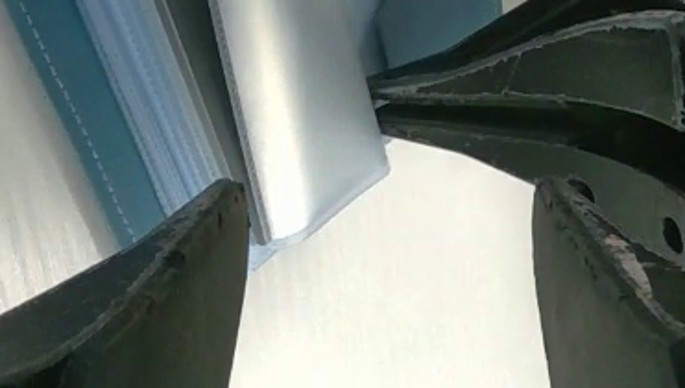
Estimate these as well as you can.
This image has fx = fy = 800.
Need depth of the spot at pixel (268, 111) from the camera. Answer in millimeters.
197 mm, roughly.
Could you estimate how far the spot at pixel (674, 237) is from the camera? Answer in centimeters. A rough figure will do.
16 cm.
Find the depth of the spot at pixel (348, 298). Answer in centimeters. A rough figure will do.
About 26 cm from the camera.
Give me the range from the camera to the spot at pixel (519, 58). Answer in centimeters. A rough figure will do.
That's 19 cm.
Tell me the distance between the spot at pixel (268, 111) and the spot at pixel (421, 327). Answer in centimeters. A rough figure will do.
Somewhere around 12 cm.
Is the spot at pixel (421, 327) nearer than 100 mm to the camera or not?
No.
